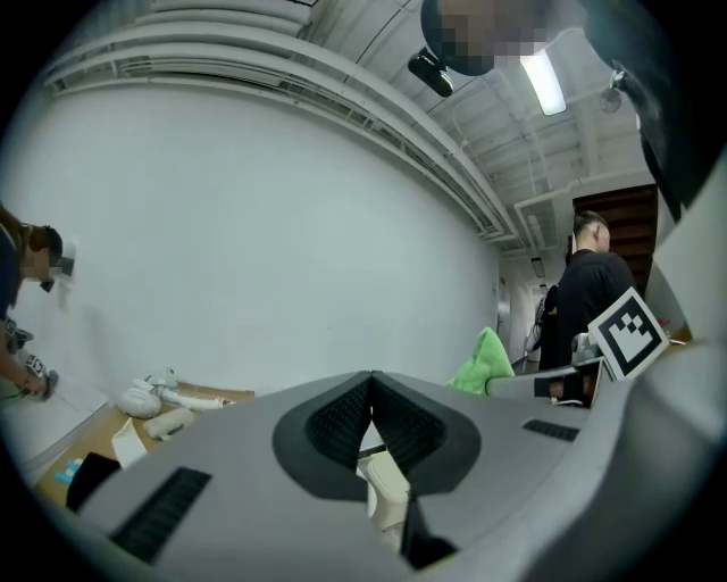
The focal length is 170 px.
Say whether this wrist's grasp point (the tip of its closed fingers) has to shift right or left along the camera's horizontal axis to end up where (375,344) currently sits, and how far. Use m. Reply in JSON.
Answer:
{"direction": "right", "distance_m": 0.062}

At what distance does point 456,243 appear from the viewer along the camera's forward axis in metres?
1.93

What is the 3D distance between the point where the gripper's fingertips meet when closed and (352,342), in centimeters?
102.0

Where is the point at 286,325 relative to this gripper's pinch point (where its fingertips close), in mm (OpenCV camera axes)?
(-439, 148, 770)

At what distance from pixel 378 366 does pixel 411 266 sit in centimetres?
85.9

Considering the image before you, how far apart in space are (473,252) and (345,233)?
197.9 centimetres

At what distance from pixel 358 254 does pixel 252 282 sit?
0.69 meters

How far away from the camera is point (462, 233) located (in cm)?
207.0

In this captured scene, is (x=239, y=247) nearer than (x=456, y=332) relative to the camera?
Yes

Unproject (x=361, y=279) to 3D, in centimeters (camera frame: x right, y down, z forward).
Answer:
(-2.5, -6.8, 116.2)

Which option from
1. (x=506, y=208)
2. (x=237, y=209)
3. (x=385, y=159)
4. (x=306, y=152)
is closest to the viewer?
(x=237, y=209)

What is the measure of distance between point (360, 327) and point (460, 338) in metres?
1.36

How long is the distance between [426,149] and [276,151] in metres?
1.23

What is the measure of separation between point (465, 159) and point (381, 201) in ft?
3.13

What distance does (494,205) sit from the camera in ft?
5.43

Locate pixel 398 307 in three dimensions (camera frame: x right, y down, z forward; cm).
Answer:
(25.5, 14.5, 131.6)

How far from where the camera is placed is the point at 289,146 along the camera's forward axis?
0.94m

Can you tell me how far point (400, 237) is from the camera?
4.606 ft

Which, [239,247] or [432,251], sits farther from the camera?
[432,251]

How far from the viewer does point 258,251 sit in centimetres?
83.0

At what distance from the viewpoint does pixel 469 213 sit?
1.99m

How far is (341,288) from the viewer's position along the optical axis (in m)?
1.08

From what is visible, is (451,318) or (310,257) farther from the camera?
(451,318)

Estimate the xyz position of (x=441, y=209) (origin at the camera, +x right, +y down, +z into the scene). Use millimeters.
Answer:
(901, -944, 1837)

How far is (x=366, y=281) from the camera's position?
1182 millimetres

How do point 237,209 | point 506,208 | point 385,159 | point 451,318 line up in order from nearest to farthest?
point 237,209 → point 385,159 → point 451,318 → point 506,208

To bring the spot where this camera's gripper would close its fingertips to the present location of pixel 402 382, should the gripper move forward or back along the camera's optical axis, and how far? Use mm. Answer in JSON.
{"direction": "back", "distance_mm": 20}
